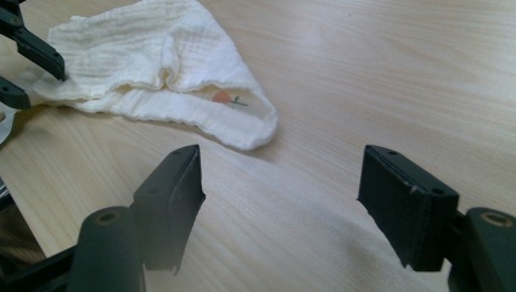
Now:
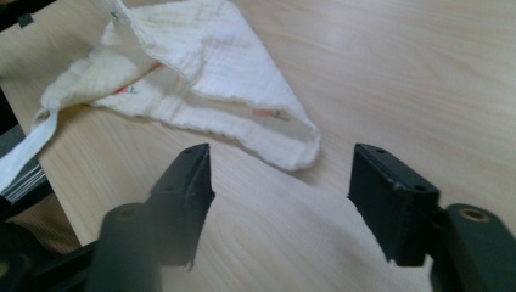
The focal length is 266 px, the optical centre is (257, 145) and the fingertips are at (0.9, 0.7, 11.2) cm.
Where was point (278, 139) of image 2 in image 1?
[237, 121]
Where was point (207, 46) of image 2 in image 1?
[178, 39]
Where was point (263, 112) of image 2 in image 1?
[222, 98]
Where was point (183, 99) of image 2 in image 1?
[144, 91]
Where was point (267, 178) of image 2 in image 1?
[226, 160]
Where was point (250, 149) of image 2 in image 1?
[208, 133]
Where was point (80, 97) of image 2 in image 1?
[40, 98]
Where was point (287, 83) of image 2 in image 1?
[248, 70]
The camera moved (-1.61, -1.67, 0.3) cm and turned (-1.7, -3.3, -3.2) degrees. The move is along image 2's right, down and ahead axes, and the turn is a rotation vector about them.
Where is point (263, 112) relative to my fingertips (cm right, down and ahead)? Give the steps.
Match in image 1: (222, 98)
Lens distortion: small
Corrected for the turn = (222, 98) rotated by (1.7, 3.3, 3.2) degrees = (240, 89)
Disparity in x = 240 - 263 = -23 px
Pixels from centre = 240 - 257 = -17 px
Depth = (focal length × move right - pixels from centre × move ahead) / disparity = (266 × (-1.61) - (-17) × 0.3) / (-23) = (-428.26 - (-5.1)) / (-23) = -423.16 / (-23) = 18.4 cm
Right of the camera = (x - centre x) × depth / focal length = (263 - 257) × 18.4 / 266 = 0.4 cm
Down from the camera = (y - centre y) × depth / focal length = (112 - 145) × 18.4 / 266 = -2.3 cm
Offset = (right, down, depth) - fingertips = (0.4, -2.3, 18.4) - (0.9, 0.7, 11.2) = (-0.5, -3.0, 7.2) cm
Between the fingers? no
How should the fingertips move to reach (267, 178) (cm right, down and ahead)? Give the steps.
Match in image 1: (226, 160)
Lens distortion: small
Corrected for the turn = (226, 160) rotated by (1.7, 3.3, 3.2) degrees = (241, 151)
Disparity in y = 151 - 178 = -27 px
Pixels from centre = 151 - 145 = 6 px
Depth = (focal length × move down - pixels from centre × move ahead) / disparity = (266 × (-1.67) - 6 × 0.3) / (-27) = (-444.22 - 1.8) / (-27) = -446.02 / (-27) = 16.5 cm
Right of the camera = (x - centre x) × depth / focal length = (267 - 257) × 16.5 / 266 = 0.6 cm
Down from the camera = (y - centre y) × depth / focal length = (178 - 145) × 16.5 / 266 = 2.0 cm
Offset = (right, down, depth) - fingertips = (0.6, 2.0, 16.5) - (0.9, 0.7, 11.2) = (-0.3, 1.3, 5.3) cm
Between the fingers? no
